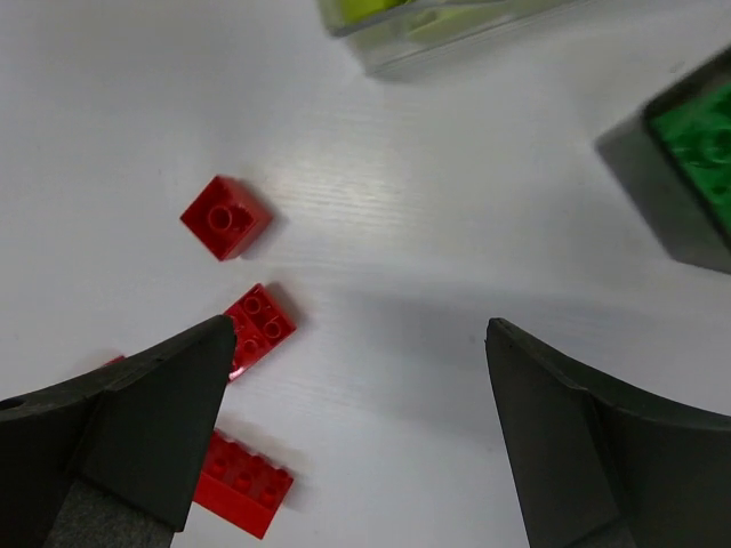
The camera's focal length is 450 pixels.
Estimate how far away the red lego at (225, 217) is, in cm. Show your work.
True size: about 3.5 cm
Edge pixels: (201, 193), (250, 242)
Apparent size = sqrt((250 - 201)^2 + (242 - 193)^2) = 69 px
Distance from the camera = focal length * true size / apparent size = 450 * 3.5 / 69 = 22.8 cm
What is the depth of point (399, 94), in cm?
22.8
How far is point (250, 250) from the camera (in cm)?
24.9
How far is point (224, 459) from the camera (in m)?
0.24
